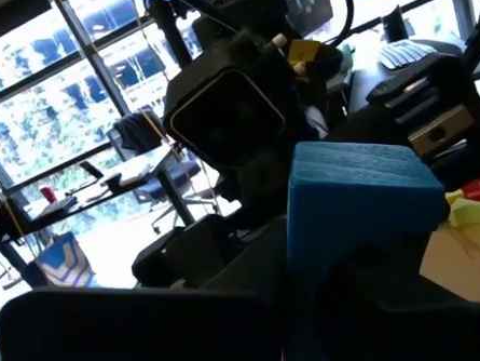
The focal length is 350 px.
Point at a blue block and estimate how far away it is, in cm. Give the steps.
Pixel: (366, 192)
Edge pixels: (289, 221), (437, 225)
Apparent span = √((437 - 289)² + (225 - 221)²) = 148 px
Physical span ≈ 3.2 cm
Depth = focal length · physical span / apparent span = 350 · 3.2 / 148 = 7.6 cm
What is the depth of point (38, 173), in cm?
339.5
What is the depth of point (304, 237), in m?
0.077
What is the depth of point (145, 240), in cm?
314.4
